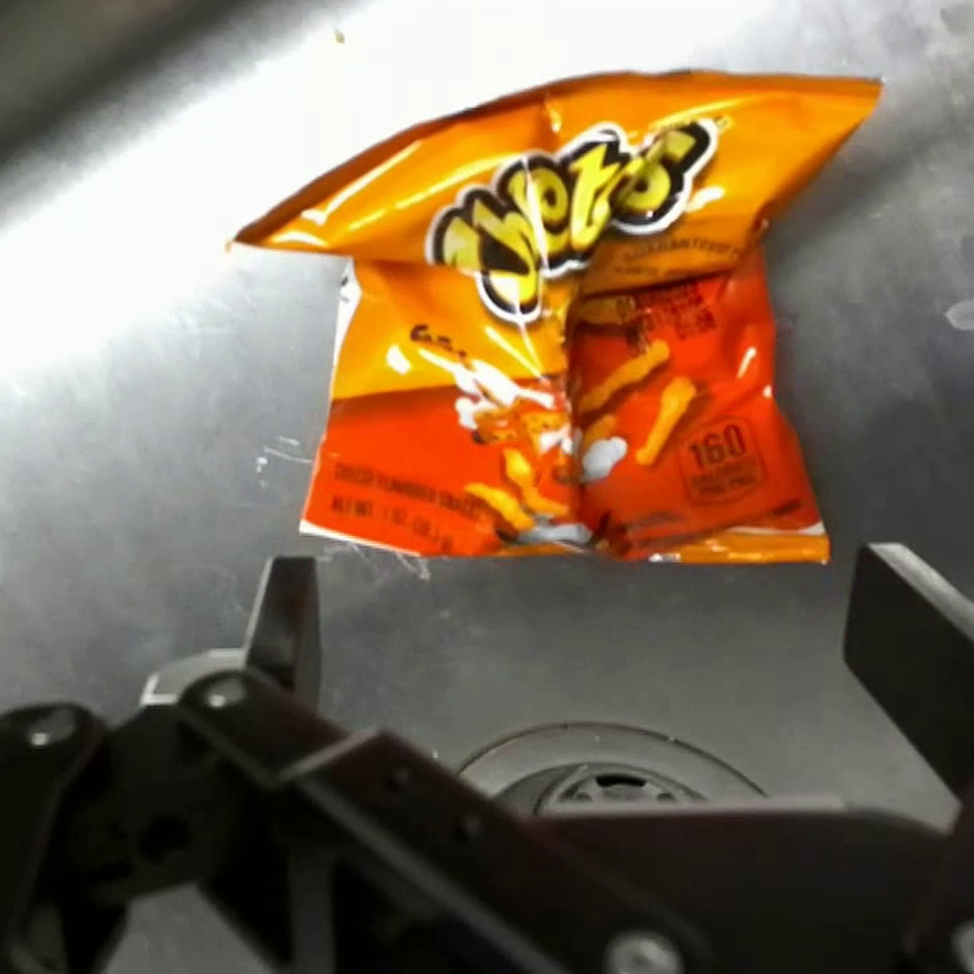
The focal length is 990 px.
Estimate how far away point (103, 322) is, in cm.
26.7
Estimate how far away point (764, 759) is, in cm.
25.1
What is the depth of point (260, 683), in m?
0.113
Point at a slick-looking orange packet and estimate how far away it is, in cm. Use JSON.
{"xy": [553, 417], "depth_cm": 20.2}
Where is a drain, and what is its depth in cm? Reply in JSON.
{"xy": [571, 766], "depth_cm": 27.2}
